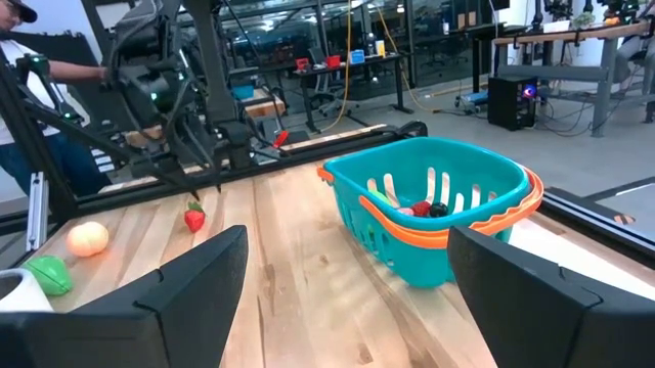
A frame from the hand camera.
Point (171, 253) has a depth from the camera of 48.0 centimetres.
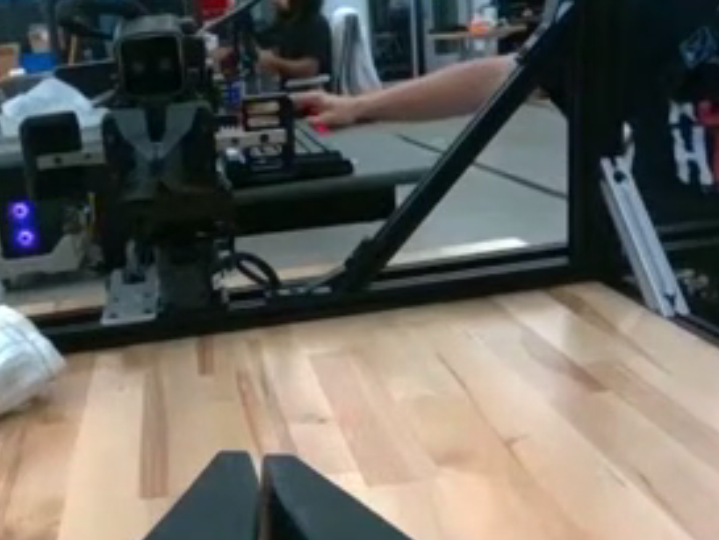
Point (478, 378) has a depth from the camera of 61.9 centimetres.
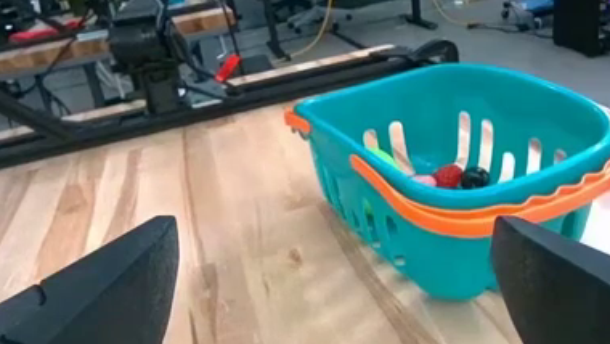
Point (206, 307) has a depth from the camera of 36.9 centimetres.
